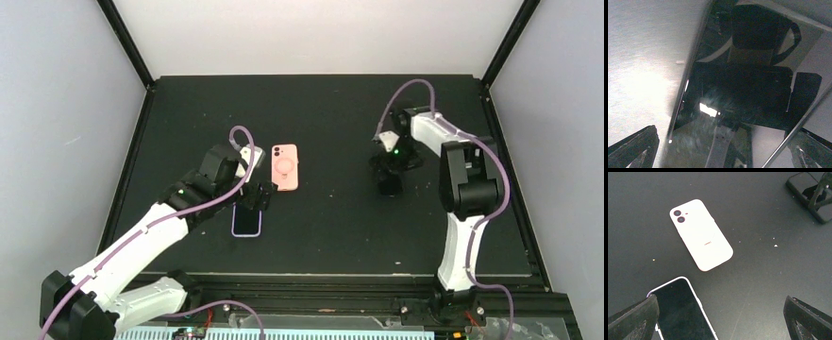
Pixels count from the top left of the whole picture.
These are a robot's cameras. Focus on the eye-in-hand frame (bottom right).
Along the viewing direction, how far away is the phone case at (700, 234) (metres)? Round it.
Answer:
I'd estimate 0.28 metres.
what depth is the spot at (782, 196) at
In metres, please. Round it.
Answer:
It's about 0.34 metres away.
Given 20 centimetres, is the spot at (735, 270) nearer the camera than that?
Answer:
No.
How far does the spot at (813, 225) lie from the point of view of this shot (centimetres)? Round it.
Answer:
That's 33 centimetres.
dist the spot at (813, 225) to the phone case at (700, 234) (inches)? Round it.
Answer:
Somewhere around 11 inches.
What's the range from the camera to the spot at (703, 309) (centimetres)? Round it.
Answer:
Estimated at 24 centimetres.
